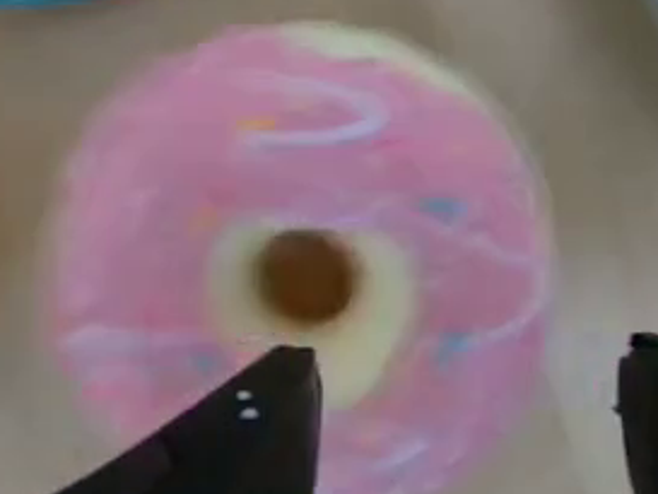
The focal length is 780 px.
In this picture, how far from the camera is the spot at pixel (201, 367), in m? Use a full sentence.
In this image, the depth of the spot at pixel (201, 367) is roughly 0.143 m.
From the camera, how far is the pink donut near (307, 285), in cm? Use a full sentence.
The camera is separated from the pink donut near (307, 285) by 14.8 cm.
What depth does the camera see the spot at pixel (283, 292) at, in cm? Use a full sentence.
Along the camera's viewing axis, the spot at pixel (283, 292) is 14.9 cm out.
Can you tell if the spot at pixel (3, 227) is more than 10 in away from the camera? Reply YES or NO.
NO.
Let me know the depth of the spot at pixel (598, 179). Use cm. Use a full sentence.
Looking through the camera, the spot at pixel (598, 179) is about 14.4 cm away.
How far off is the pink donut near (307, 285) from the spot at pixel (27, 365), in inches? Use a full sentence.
A straight line from the spot at pixel (27, 365) to the pink donut near (307, 285) would be 2.3 in long.
